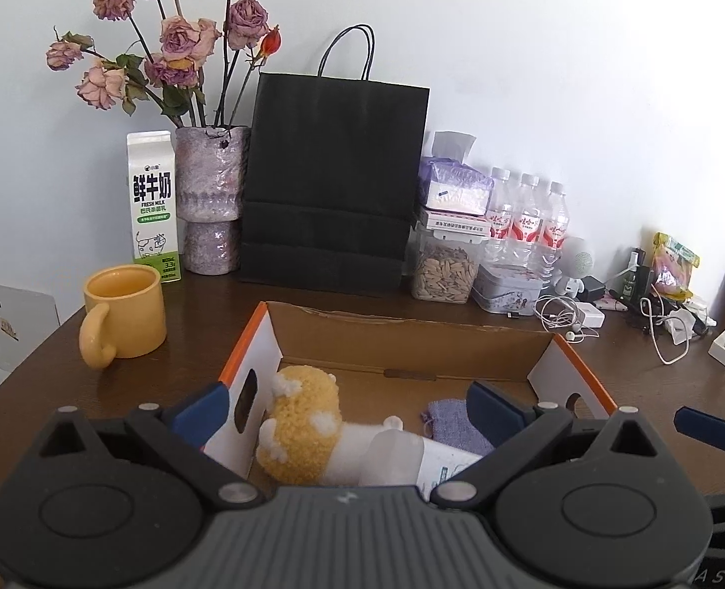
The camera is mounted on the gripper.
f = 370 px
What's the z-distance of the surface at (204, 111) from the camera (cm)? A rough figure will do. 50 cm or so.
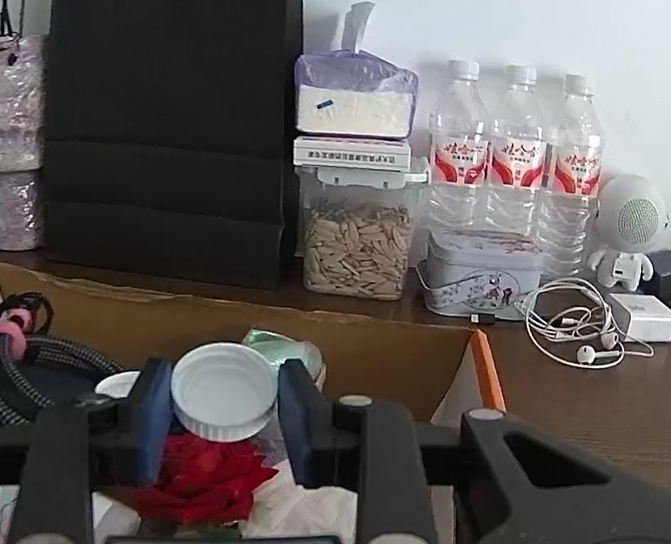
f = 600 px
What's the z-distance of the surface at (107, 194) from the camera (cm)? A rough figure will do. 57 cm or so.
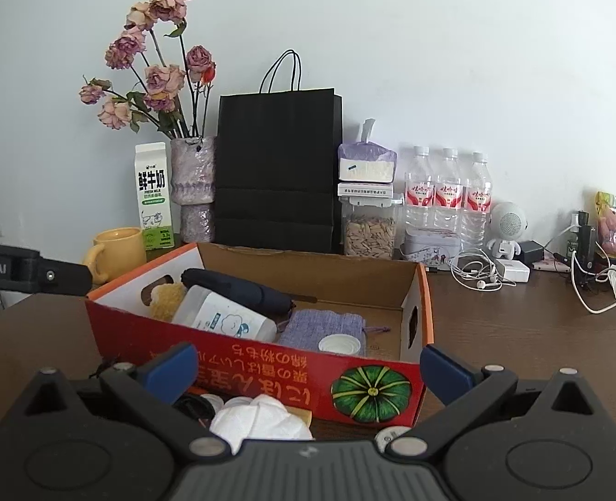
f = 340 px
What's the z-distance of the surface at (500, 123) from the camera (cm)? A rough figure will do. 63 cm or so.
